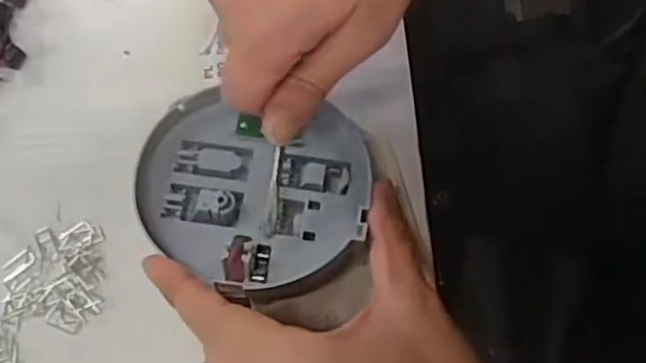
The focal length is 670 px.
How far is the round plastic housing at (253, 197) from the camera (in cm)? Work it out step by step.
Endpoints: (133, 197), (372, 197)
Physical size ≈ 10.7 cm
Size in pixels = 372 - 133 = 239 px
Depth = focal length × physical size / size in pixels = 670 × 10.7 / 239 = 30.0 cm
